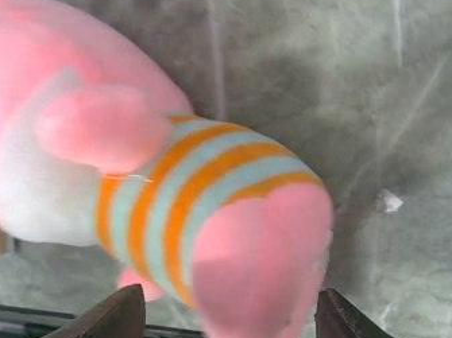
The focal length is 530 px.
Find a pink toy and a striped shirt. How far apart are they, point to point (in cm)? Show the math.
Pink toy: pixel (76, 144), depth ≈ 15.8 cm
Striped shirt: pixel (153, 210), depth ≈ 17.0 cm
Gap across the image ≈ 2.8 cm
Depth gap = 17.0 − 15.8 = 1.2 cm
Distance = √(gap across the image² + depth gap²) = √(2.8² + 1.2²) = 3.0 cm
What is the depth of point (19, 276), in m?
0.470
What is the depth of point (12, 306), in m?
0.526
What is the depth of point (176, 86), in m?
0.217
